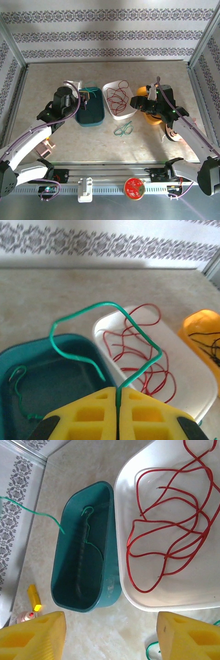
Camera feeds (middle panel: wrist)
depth to the spot at (53, 265) (millimetres): 521
depth order the spot at (180, 303) vs the spot at (27, 409) - farther: spot at (180, 303)
deeper of the spot at (169, 277) and the spot at (62, 302): spot at (169, 277)
camera-to-spot at (181, 379) distance (millimetres): 381
Euclidean distance the spot at (27, 409) to the spot at (69, 232) (millimetres): 418
the spot at (69, 232) depth value (millimetres): 465
